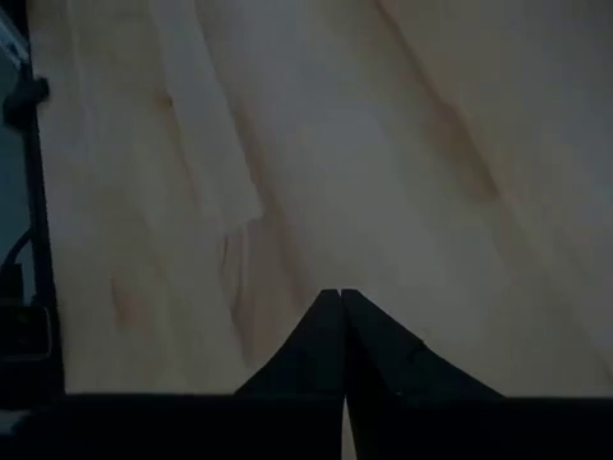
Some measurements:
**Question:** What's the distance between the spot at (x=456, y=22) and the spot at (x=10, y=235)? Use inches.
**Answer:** around 16.5 in

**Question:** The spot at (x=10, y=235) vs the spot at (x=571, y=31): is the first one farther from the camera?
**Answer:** yep

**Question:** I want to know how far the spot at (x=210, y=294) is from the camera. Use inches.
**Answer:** around 11.5 in

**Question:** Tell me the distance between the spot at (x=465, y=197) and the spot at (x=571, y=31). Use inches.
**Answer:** around 4.9 in

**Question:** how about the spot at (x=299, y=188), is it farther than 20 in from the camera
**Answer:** nope

